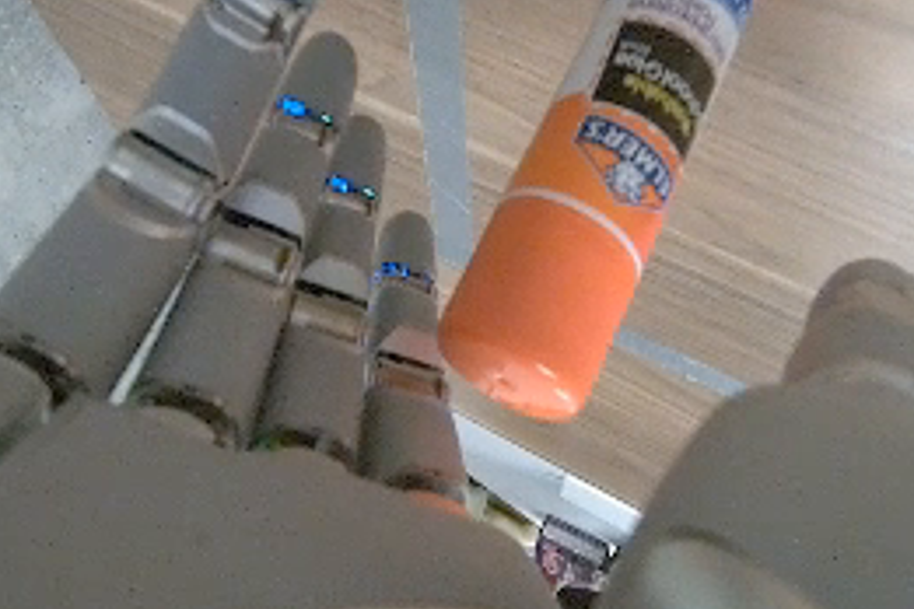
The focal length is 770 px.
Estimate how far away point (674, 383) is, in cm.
35.0
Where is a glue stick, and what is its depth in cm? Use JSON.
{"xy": [621, 131], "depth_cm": 12.7}
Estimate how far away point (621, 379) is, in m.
0.376
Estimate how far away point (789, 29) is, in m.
0.172
